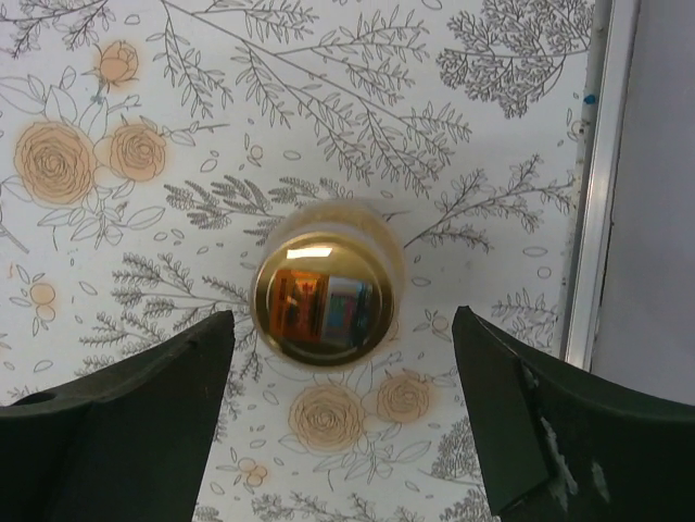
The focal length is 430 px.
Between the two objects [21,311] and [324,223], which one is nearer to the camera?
[324,223]

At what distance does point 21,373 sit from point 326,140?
0.199m

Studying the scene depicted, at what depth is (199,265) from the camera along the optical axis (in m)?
0.208

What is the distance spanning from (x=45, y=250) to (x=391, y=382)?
0.605 feet

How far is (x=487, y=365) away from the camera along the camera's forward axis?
4.52 inches

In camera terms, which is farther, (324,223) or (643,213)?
(643,213)

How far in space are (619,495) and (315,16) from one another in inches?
7.76

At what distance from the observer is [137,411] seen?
8.2 centimetres

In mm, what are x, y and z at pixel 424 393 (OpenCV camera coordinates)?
(39, 65, 217)

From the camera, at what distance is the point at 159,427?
0.299ft

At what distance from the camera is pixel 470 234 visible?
0.202 m

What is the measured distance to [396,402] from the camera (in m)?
0.219

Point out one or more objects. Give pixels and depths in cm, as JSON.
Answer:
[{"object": "metal rail", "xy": [592, 163], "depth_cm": 19.7}, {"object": "shiny gold-topped jar", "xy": [324, 296], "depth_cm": 10.9}]

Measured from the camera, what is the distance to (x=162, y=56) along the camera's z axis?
0.191 metres

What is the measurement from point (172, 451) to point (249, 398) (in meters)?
0.126

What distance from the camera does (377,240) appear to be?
0.381 ft

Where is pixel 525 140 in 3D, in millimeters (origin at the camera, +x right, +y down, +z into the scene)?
(81, -57, 194)
